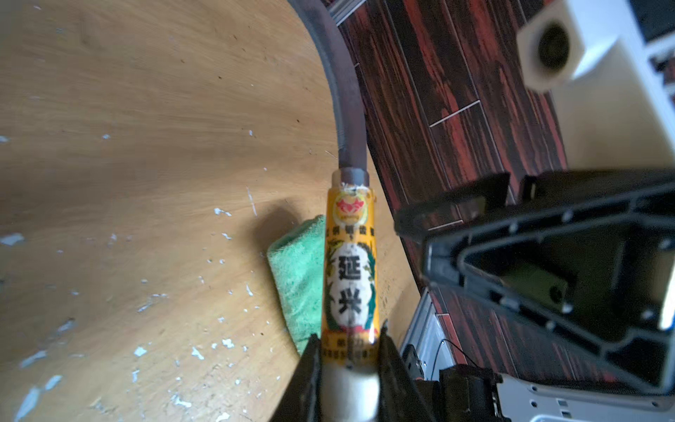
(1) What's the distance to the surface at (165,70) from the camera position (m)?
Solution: 0.229
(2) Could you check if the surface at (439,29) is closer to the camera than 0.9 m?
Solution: Yes
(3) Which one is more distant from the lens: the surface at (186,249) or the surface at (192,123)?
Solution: surface at (192,123)
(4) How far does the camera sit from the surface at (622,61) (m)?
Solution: 0.092
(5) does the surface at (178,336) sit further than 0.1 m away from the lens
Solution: Yes
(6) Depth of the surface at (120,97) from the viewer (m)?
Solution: 0.192
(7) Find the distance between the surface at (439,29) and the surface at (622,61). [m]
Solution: 0.549
